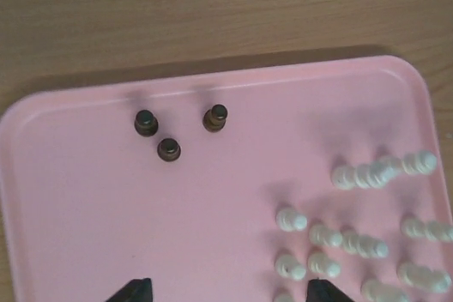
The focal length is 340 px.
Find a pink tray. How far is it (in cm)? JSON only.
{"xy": [77, 220], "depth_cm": 21.5}
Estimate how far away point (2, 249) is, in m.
0.21
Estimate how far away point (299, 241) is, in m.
0.24
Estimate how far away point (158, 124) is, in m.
0.23
